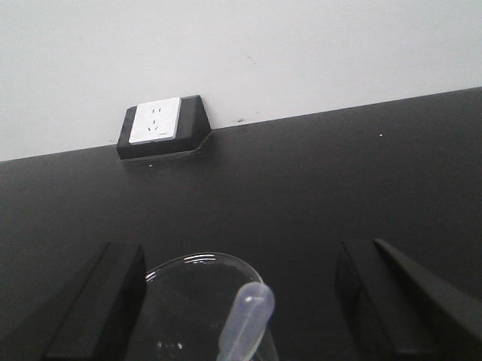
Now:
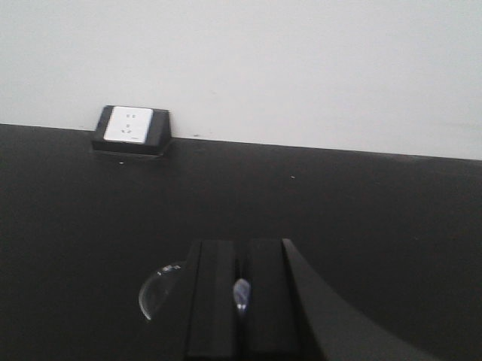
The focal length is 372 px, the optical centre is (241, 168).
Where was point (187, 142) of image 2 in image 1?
[231, 130]
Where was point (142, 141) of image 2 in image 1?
[172, 134]
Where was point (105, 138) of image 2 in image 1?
[130, 141]
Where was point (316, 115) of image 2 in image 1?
[397, 51]
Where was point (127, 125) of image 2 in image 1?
[153, 122]
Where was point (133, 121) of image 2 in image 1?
[160, 115]
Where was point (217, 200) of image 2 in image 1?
[274, 183]
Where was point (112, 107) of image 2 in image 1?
[135, 107]
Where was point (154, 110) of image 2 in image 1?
[182, 98]
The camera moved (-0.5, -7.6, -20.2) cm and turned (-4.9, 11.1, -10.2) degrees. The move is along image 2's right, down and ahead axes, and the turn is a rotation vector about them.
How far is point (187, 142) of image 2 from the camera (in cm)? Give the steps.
Same point in image 1: (231, 130)
Lens distortion: small
Without the rotation = (231, 130) rotated by (4.9, -11.1, 10.2) degrees = (167, 89)
Shift in y = 89 - 142 = -53 px
Pixels from centre = 89 - 168 = -79 px
Depth = (focal length · move down - pixels from centre · move ahead) / shift = (372 · (-7.6) - (-79) · (-20.2)) / (-53) = (-2827.2 - 1595.8) / (-53) = -4423 / (-53) = 83.5 cm
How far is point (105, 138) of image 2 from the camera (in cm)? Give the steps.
Same point in image 1: (130, 141)
Lens distortion: small
Without the rotation = (130, 141) rotated by (4.9, -11.1, 10.2) degrees = (54, 77)
Shift in y = 77 - 138 = -61 px
Pixels from centre = 77 - 168 = -91 px
Depth = (focal length · move down - pixels from centre · move ahead) / shift = (372 · (-7.6) - (-91) · (-20.2)) / (-61) = (-2827.2 - 1838.2) / (-61) = -4665.4 / (-61) = 76.5 cm
